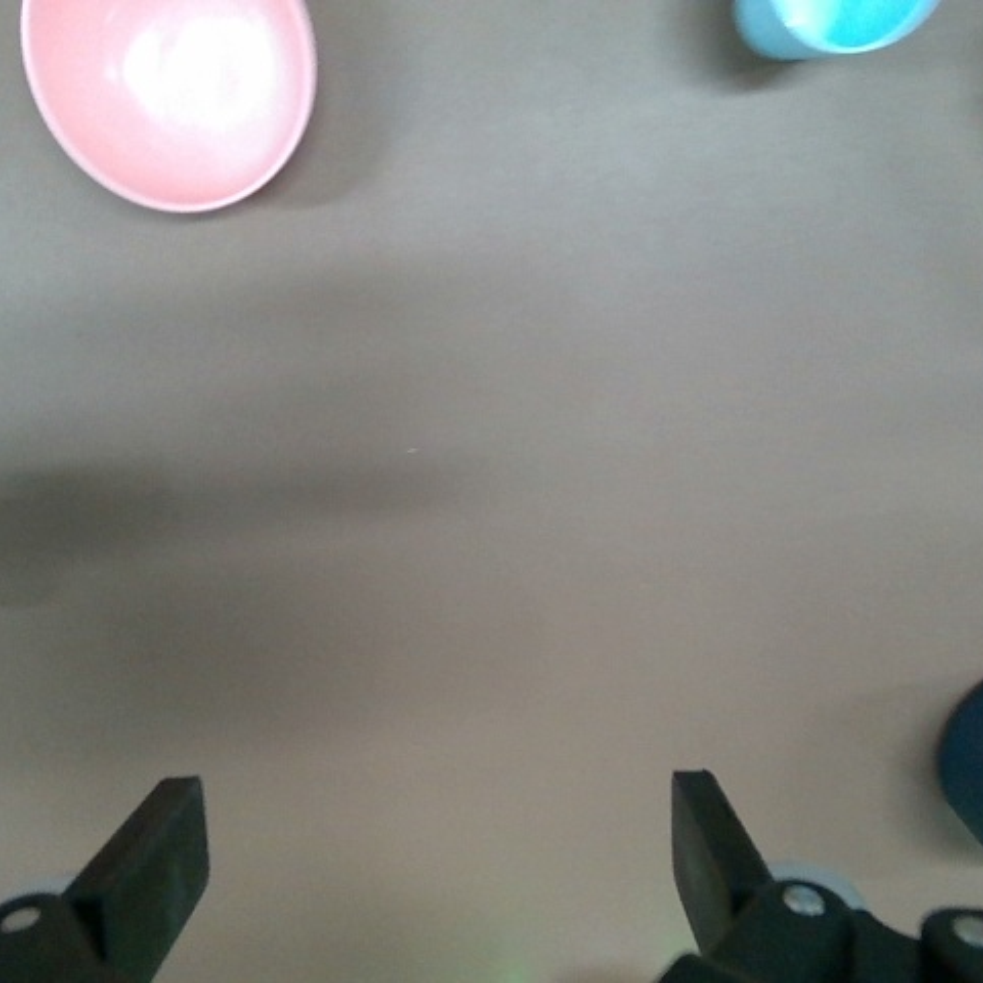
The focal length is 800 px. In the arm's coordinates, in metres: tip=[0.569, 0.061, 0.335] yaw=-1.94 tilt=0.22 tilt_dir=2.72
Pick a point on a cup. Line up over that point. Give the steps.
Cup: at (787, 31)
Where the gripper would land: (476, 408)
Gap right in the picture: about 0.151 m
Gap up in the picture: about 0.191 m
Picture right, in the arm's axes = (cos(yaw), sin(yaw)) = (cos(-1.94), sin(-1.94)) = (-0.361, -0.933)
Picture up, in the arm's axes = (-sin(yaw), cos(yaw)) = (0.933, -0.361)
Move = gap right * picture right + gap up * picture up = 0.151 * (-0.361, -0.933) + 0.191 * (0.933, -0.361) = (0.124, -0.210) m
Target = tip + move = (0.569, 0.061) + (0.124, -0.210) = (0.693, -0.149) m
Distance to move = sqrt(0.124^2 + (-0.210)^2) = 0.244 m
Lined up before the move (within 0.02 m)? 0.244 >= 0.02, so no
